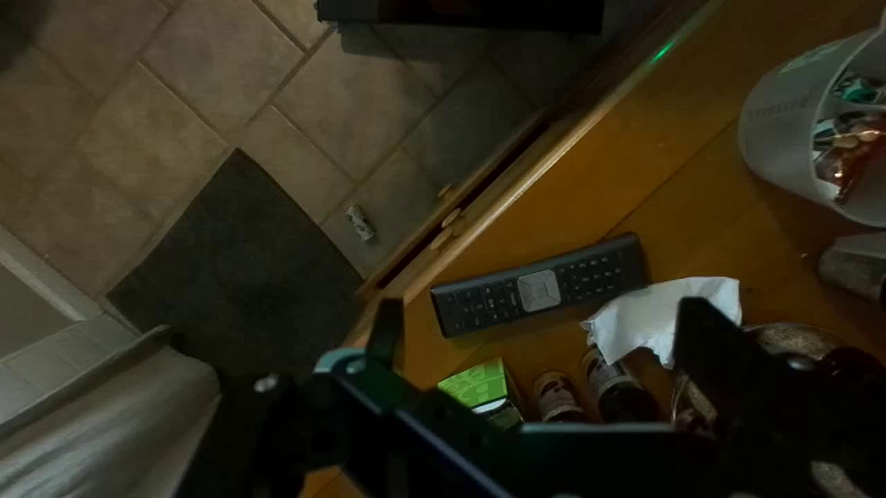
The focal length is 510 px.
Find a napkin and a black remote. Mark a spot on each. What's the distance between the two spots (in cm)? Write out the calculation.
Napkin: pixel (637, 319), depth ≈ 46.4 cm
Black remote: pixel (540, 286), depth ≈ 45.1 cm
Gap in the image plane ≈ 9.6 cm
Depth gap = 46.4 - 45.1 = 1.3 cm
Total distance = sqrt(gap in the image plane^2 + depth gap^2) = sqrt(9.6^2 + 1.3^2) = 9.7 cm
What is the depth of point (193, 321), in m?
1.421
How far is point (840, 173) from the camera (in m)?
0.361
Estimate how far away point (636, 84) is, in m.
0.420
